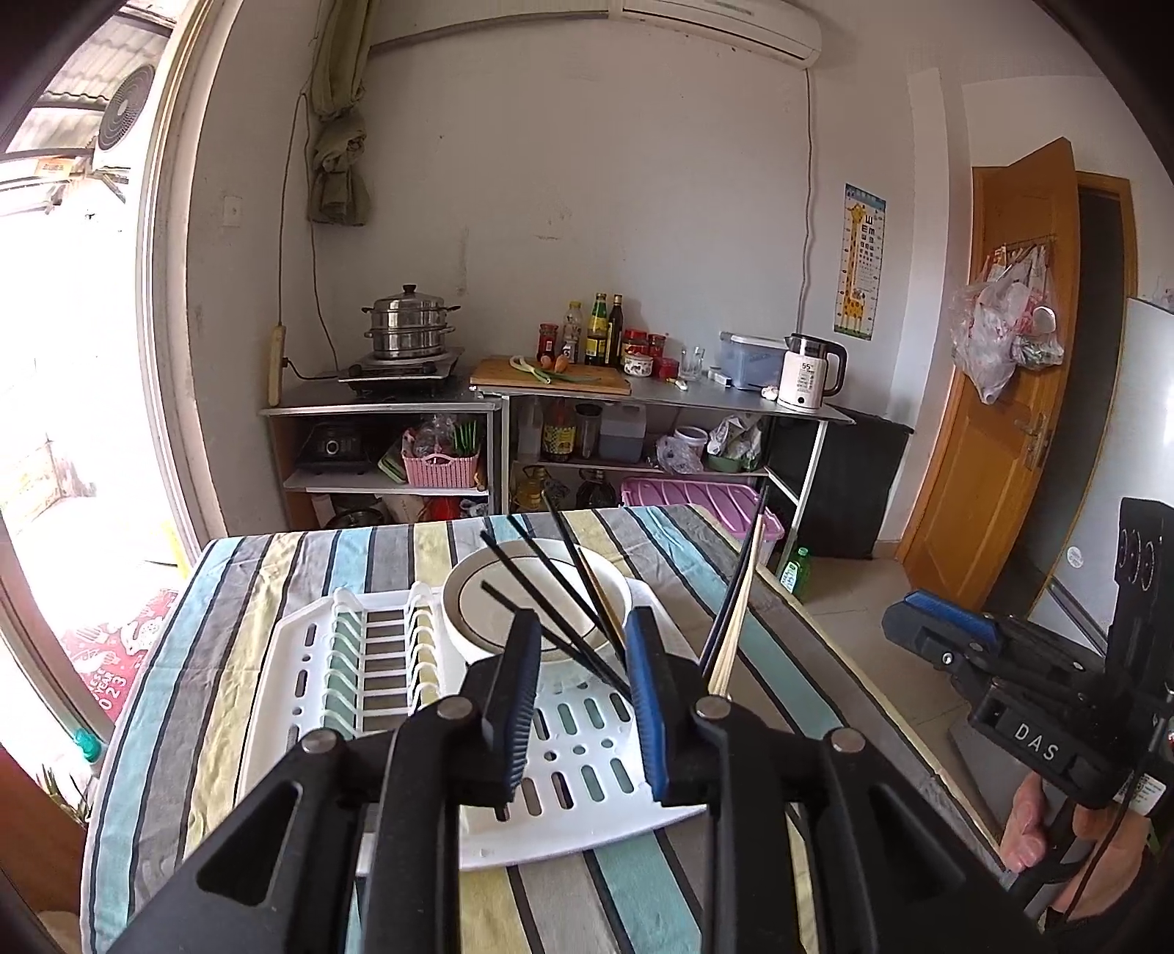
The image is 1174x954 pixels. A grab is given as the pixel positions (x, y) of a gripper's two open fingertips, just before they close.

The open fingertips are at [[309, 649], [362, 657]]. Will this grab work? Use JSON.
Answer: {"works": false, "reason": "misses"}

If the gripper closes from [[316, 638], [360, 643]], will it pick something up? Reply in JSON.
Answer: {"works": false, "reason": "slips"}

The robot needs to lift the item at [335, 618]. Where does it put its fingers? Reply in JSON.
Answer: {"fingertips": [[323, 611], [373, 614]]}

